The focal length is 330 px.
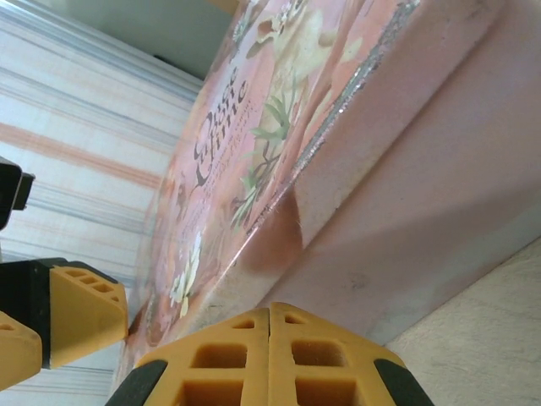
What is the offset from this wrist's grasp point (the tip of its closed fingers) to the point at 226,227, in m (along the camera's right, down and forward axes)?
(-0.014, -0.026, 0.009)

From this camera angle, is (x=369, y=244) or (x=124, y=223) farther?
(x=124, y=223)

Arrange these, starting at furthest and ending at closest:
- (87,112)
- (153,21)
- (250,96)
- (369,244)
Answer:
(153,21) > (87,112) > (250,96) > (369,244)

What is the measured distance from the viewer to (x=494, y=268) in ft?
0.36

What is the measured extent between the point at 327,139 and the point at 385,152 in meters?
0.01

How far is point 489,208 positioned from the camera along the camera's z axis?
3.55 inches

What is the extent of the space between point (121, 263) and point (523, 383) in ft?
2.40

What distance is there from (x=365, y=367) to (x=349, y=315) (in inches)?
2.26

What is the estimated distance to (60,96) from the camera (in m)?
0.68

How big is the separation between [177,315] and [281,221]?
0.208 feet

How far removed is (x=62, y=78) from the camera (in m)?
0.69

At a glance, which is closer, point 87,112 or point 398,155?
point 398,155

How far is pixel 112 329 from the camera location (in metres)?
0.18

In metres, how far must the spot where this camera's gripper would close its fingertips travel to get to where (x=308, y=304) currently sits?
0.02

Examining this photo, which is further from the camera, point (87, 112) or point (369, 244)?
point (87, 112)

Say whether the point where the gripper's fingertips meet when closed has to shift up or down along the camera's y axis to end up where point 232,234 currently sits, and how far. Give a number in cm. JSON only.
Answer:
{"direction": "up", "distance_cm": 2.4}

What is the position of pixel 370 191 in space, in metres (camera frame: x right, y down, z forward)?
(0.025, -0.002, 0.080)

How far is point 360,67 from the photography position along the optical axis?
2.56 inches

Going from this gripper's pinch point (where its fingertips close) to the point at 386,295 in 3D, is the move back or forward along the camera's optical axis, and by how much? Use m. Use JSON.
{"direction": "forward", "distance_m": 0.018}

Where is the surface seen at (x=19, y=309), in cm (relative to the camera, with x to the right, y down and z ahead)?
(-14.8, 6.5, 19.5)

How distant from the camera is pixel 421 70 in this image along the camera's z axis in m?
0.06

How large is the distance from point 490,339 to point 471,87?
0.272 feet

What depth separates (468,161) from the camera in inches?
3.10

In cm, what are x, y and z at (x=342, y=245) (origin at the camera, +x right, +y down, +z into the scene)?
(2.0, 1.2, 9.2)

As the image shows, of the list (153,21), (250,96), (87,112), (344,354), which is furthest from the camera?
(153,21)

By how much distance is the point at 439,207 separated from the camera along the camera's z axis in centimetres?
8.7

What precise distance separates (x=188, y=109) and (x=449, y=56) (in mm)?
801
